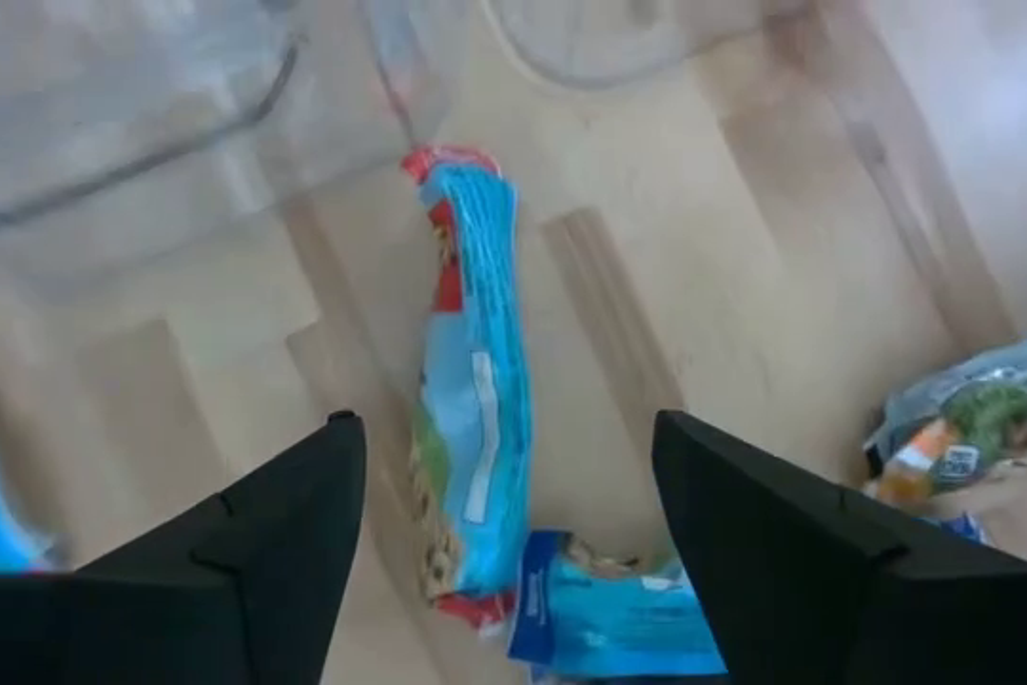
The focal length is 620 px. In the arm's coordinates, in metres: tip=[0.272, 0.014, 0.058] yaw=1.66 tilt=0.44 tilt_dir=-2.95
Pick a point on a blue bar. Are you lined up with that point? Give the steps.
Blue bar: at (470, 381)
Where the gripper would land: (520, 432)
Gap right in the image ~ -0.012 m
Gap up in the image ~ 0.013 m
Image right, in the arm's axes = (cos(yaw), sin(yaw)) = (cos(1.66), sin(1.66)) = (-0.089, 0.996)
Image up, in the arm's axes = (-sin(yaw), cos(yaw)) = (-0.996, -0.089)
Move = gap right * image right + gap up * image up = -0.012 * (-0.089, 0.996) + 0.013 * (-0.996, -0.089) = (-0.012, -0.013) m
Target = tip + move = (0.272, 0.014) + (-0.012, -0.013) = (0.260, 0.001) m
Length of the move = sqrt((-0.012)**2 + (-0.013)**2) = 0.018 m
Lined up (within 0.02 m)? 0.018 < 0.02, so yes
